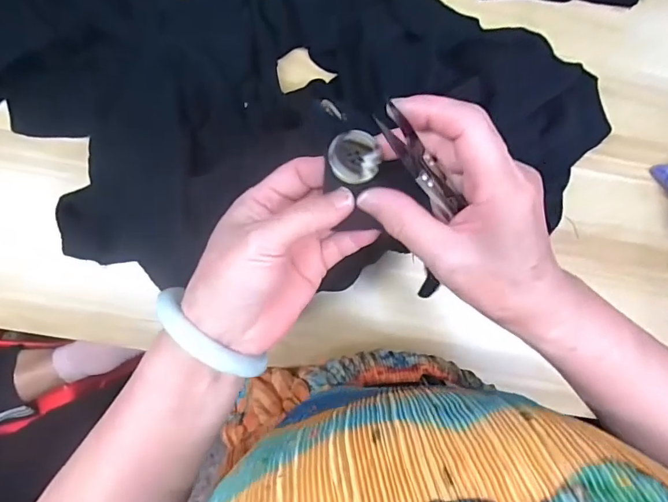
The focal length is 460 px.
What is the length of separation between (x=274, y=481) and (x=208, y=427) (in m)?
0.055

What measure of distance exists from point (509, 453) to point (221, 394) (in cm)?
14.5

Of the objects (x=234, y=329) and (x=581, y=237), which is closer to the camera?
(x=234, y=329)

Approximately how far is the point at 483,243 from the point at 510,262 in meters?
0.015

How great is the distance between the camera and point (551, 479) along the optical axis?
0.184 meters

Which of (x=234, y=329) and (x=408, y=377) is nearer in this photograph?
(x=234, y=329)

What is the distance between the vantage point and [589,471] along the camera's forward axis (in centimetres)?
18.2

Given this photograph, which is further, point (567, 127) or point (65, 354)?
point (65, 354)

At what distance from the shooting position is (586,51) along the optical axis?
604 millimetres

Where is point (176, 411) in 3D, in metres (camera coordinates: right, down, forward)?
(-0.083, 0.085, 0.244)

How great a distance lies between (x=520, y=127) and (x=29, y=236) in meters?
0.575

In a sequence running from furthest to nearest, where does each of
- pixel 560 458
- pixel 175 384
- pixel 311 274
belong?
pixel 311 274
pixel 175 384
pixel 560 458

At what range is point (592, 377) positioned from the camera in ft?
0.790

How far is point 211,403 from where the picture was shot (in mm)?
249

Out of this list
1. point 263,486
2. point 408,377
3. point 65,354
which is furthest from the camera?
point 65,354

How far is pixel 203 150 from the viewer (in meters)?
0.475

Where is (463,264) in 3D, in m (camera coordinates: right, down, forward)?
(0.062, 0.007, 0.222)

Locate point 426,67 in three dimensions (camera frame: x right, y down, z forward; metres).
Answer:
(0.092, -0.182, 0.461)

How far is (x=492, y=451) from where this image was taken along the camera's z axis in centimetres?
20.1

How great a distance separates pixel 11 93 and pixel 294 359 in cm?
43.9

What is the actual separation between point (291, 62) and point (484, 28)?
0.763 feet

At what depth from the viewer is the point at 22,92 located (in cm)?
50.9

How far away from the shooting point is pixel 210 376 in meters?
0.244
